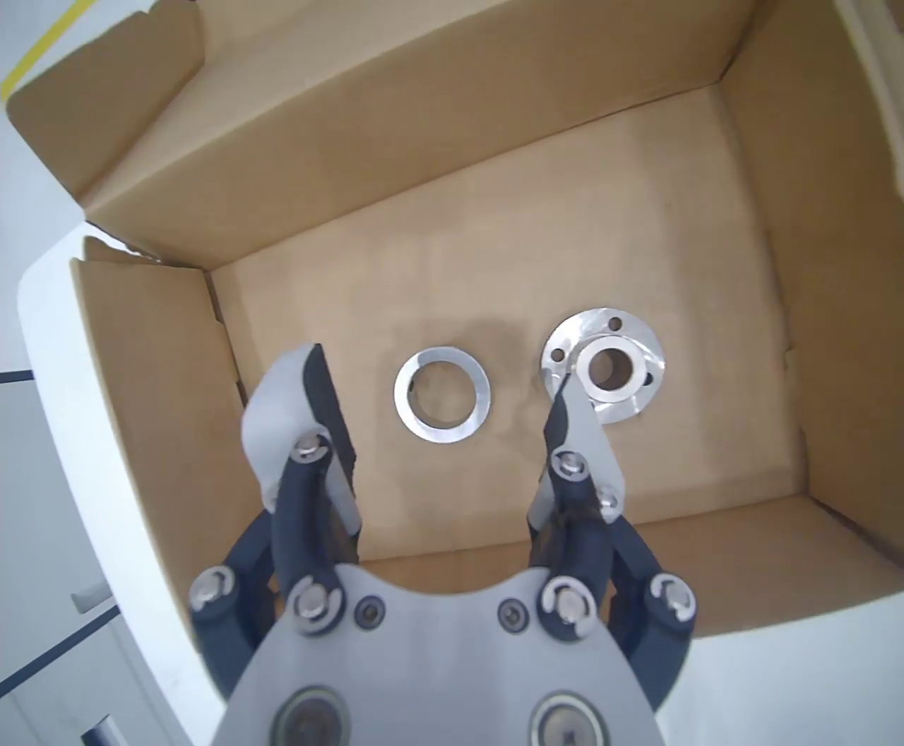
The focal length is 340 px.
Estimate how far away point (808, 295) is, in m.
0.129
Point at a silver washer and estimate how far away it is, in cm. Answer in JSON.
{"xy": [428, 356], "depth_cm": 17.0}
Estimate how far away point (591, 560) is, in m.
0.066
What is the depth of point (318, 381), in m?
0.102
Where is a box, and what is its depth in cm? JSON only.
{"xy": [378, 182], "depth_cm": 17.1}
